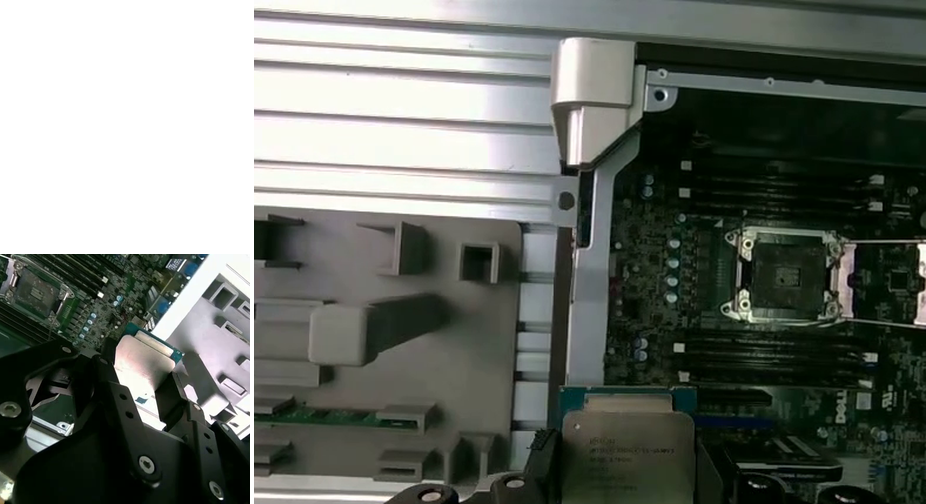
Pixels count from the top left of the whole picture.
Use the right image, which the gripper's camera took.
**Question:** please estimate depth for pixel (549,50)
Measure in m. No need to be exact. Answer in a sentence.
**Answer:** I'd estimate 0.38m.

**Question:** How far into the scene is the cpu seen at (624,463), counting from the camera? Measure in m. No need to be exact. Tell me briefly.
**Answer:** About 0.15m.

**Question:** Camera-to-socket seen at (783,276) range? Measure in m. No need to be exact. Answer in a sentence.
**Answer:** It's about 0.36m away.

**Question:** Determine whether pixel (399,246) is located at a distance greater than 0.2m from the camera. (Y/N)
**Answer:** Y

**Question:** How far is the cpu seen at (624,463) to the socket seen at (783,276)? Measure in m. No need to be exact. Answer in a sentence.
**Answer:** It's about 0.26m.

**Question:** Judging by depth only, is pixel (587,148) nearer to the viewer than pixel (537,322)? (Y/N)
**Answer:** Y

